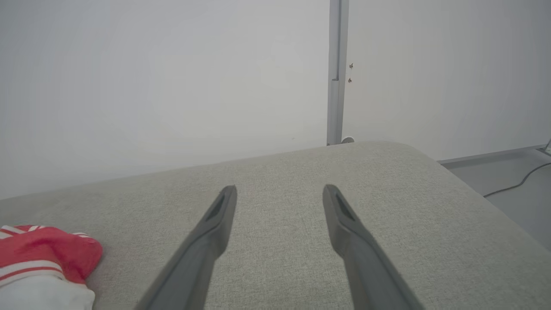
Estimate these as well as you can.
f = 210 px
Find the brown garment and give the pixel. not visible
Does this frame include the garment? yes
